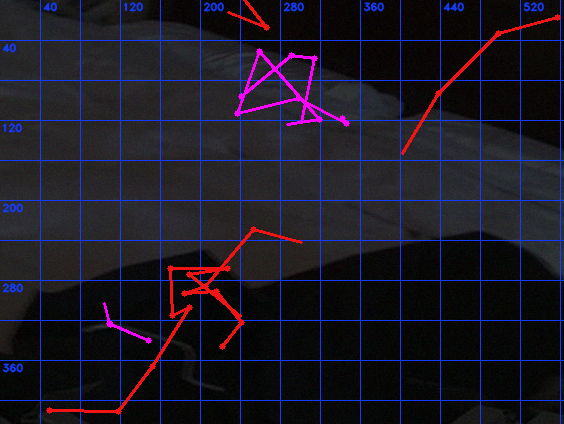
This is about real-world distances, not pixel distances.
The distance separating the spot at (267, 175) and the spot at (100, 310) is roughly 45.2 cm.
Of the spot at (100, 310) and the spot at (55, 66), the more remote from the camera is the spot at (55, 66).
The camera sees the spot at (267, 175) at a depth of 83.8 cm.
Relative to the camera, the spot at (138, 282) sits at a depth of 43.3 cm.
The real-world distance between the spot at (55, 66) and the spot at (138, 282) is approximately 85.8 cm.
